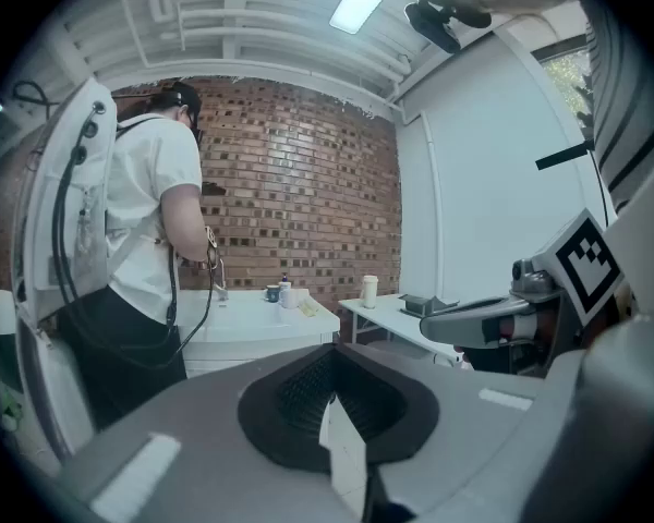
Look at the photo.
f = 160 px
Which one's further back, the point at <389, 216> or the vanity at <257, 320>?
The point at <389, 216>, by depth.
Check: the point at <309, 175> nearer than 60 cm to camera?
No
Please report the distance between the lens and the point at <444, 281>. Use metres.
Close to 1.052 m.
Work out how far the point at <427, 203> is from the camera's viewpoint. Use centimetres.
That's 118.5 cm.
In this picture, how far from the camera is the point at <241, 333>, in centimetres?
The point at <241, 333> sits about 57.8 cm away.
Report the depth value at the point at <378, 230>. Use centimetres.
154.2 cm.
